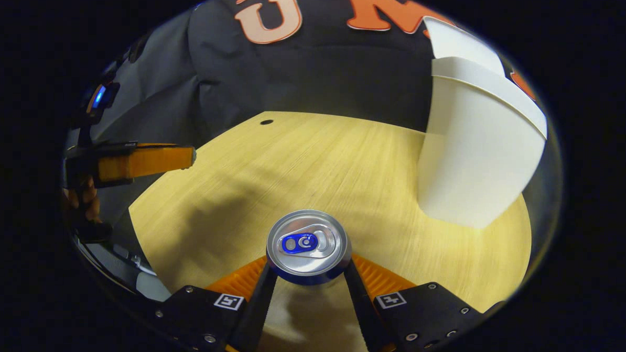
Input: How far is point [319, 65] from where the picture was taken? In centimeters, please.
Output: Approximately 42.5 centimeters.
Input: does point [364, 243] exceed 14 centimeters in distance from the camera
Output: Yes.
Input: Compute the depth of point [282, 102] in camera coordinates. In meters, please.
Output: Approximately 0.626 meters.
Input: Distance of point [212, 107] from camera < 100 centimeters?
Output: Yes.
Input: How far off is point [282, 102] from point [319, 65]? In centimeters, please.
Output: Approximately 25.5 centimeters.
